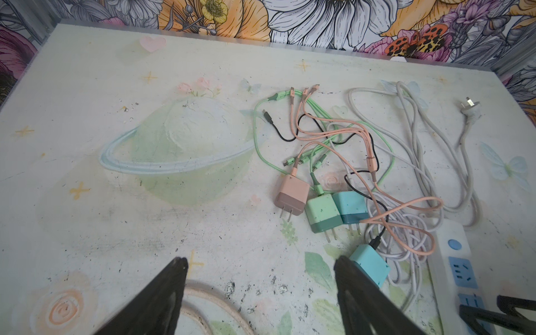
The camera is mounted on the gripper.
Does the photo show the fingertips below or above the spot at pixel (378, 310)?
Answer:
above
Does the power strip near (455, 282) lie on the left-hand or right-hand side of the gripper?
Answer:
right
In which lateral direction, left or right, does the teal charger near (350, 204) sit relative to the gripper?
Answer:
right
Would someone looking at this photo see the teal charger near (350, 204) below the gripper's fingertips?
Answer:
no
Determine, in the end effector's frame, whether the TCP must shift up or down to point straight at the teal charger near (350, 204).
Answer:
down
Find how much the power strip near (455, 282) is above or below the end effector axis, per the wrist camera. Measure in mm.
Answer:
down 165
